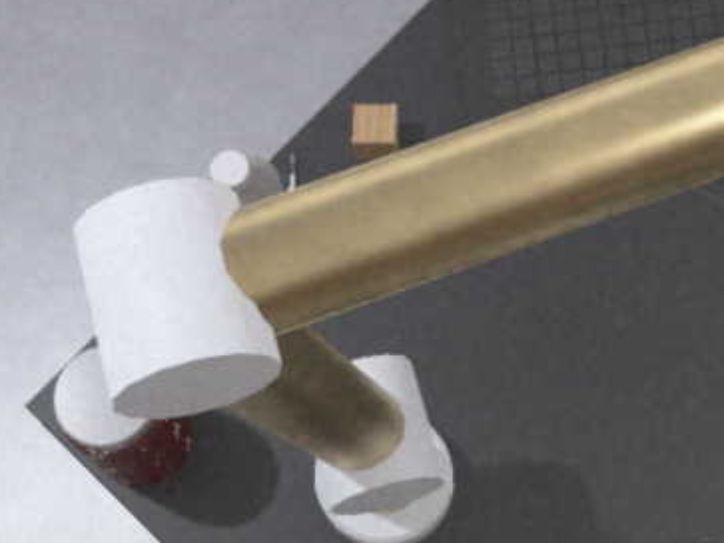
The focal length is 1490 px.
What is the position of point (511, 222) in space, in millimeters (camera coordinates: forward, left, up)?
(714, -70, 23)

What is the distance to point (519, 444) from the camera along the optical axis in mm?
1218

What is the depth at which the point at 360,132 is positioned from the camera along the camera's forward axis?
1.282 metres

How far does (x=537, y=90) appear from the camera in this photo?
4.290 ft

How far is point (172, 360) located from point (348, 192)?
11.8cm

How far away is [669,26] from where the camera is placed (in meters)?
1.319

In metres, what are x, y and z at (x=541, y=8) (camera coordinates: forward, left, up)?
(1.333, -0.156, 0.229)

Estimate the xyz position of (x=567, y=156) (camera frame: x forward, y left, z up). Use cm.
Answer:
(71.3, -9.6, 5.4)

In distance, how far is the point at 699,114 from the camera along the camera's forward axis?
72.4 centimetres

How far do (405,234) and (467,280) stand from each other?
572mm

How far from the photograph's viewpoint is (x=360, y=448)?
0.958 metres

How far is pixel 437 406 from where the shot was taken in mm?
1234

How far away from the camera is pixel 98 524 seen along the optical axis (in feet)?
6.176

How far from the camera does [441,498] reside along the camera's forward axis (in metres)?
1.173
